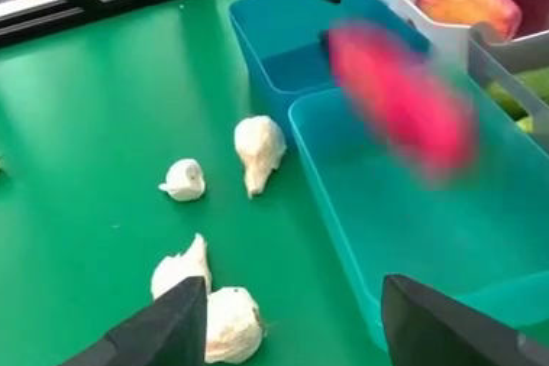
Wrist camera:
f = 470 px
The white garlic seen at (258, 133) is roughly four centimetres across.
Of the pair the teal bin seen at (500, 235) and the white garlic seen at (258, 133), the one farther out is the white garlic.
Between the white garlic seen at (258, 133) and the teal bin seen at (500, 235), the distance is nineteen centimetres.
